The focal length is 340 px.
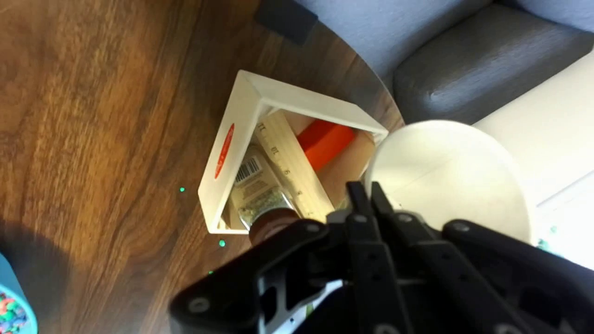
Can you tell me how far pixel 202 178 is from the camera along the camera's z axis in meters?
0.333

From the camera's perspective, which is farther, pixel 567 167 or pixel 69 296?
pixel 567 167

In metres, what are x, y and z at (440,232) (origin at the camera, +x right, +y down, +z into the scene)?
(0.051, 0.023, 0.124)

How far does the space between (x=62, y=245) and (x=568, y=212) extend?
133.5cm

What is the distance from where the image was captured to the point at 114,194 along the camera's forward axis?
0.309 m

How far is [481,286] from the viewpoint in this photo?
0.083 meters

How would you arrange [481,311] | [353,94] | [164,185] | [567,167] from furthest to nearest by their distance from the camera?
1. [567,167]
2. [353,94]
3. [164,185]
4. [481,311]

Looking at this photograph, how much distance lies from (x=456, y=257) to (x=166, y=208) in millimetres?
302

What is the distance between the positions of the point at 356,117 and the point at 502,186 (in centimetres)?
15.4

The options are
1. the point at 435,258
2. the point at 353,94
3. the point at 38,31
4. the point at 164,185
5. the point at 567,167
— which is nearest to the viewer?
the point at 435,258

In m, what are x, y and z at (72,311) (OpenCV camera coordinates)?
(-0.246, 0.155, 0.369)

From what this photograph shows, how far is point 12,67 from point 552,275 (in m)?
0.309

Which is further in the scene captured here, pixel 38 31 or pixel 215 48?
pixel 215 48

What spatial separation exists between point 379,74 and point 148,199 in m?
1.026

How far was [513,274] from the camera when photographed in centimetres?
10.4

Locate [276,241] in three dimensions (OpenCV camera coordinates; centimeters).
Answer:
(-0.7, 2.4, 11.1)

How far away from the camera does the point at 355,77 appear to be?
337 millimetres

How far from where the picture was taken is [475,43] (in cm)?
110.4

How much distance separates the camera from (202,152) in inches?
12.57

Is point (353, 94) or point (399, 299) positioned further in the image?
point (353, 94)

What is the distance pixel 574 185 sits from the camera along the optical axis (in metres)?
1.074

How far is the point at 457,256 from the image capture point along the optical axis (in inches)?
3.80

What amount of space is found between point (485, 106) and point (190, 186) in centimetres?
115.7
